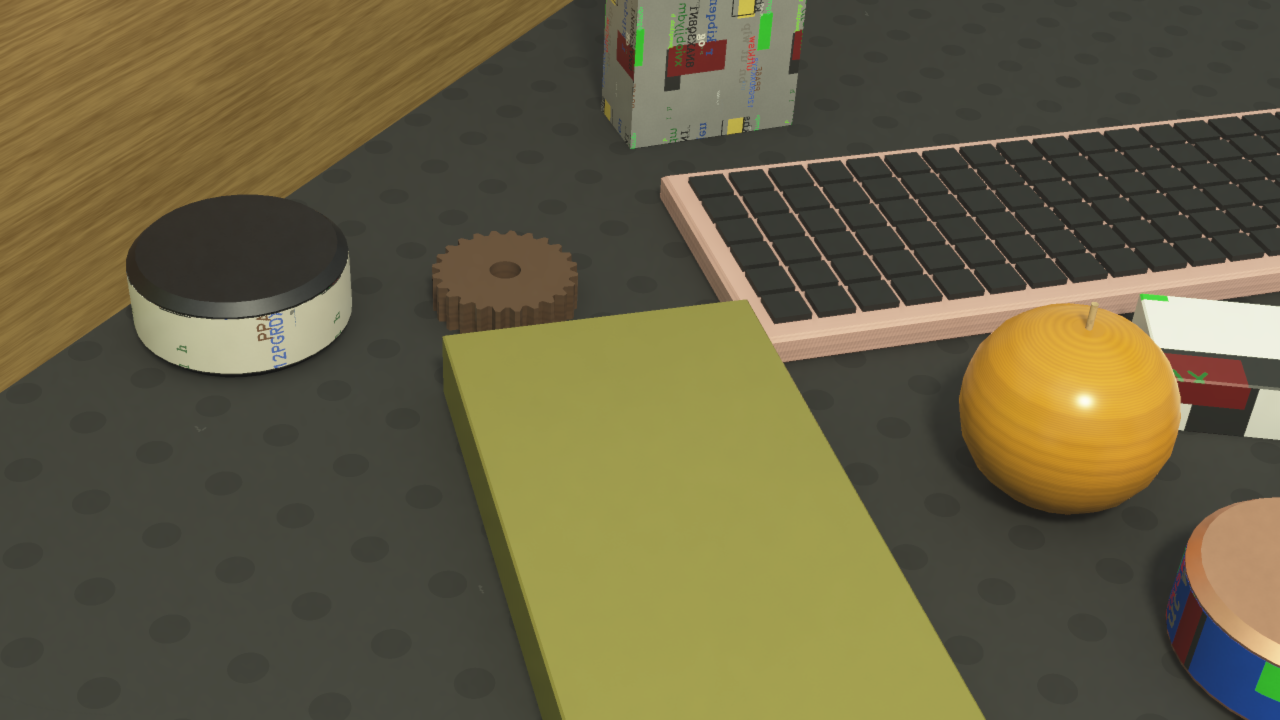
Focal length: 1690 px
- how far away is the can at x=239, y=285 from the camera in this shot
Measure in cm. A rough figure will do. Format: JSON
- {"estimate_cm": 64}
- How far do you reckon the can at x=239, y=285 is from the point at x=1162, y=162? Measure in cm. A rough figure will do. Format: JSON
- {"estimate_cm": 43}
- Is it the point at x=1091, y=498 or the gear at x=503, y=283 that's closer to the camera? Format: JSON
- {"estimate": "point at x=1091, y=498"}
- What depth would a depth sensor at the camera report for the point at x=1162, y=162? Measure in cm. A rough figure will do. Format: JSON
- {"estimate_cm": 79}
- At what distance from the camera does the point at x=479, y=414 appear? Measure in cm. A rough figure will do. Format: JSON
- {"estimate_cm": 59}
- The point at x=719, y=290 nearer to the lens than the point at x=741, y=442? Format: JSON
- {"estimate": false}
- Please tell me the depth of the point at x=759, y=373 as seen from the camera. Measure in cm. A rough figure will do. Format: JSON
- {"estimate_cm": 62}
